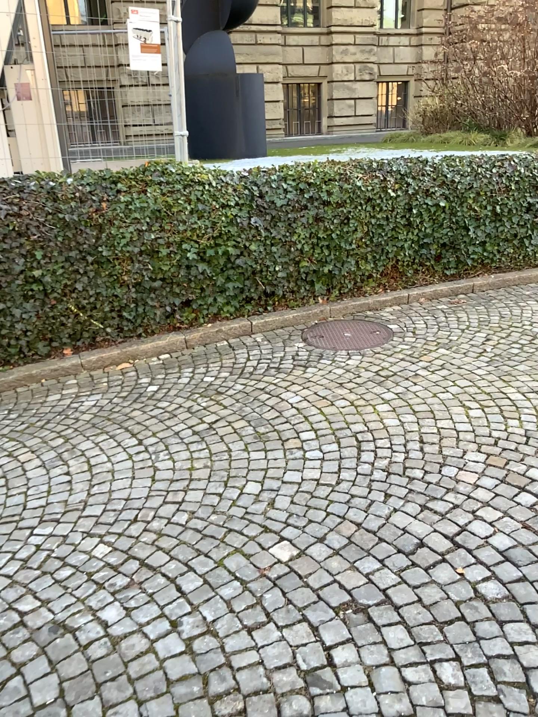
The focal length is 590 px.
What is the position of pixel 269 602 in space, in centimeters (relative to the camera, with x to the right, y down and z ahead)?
(0, 95, 224)

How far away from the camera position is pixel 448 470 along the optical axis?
117 inches

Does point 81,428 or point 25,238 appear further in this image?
point 25,238

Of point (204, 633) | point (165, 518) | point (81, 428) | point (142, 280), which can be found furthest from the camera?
point (142, 280)

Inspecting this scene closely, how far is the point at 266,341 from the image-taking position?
485cm

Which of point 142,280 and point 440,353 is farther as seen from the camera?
point 142,280

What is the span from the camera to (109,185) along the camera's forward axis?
187 inches

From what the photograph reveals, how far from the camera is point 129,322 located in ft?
16.1

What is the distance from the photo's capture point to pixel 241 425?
360 cm

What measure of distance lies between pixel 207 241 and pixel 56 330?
1.42m

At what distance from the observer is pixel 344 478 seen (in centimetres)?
299

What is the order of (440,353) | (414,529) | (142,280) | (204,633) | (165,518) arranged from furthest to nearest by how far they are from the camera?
(142,280), (440,353), (165,518), (414,529), (204,633)

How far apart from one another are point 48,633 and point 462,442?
2192 mm

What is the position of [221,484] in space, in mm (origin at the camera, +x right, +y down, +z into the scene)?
(-237, 683, 3033)

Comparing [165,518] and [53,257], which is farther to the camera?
[53,257]

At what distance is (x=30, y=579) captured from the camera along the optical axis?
2.46 meters

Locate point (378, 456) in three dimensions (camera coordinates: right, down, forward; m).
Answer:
(0.58, 0.56, 3.15)

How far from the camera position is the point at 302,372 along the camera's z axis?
4246mm

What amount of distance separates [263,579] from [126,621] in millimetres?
540

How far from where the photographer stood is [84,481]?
315 centimetres

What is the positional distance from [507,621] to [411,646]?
1.20 ft

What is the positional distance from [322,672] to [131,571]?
92 cm

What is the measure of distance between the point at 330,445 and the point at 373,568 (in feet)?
3.23
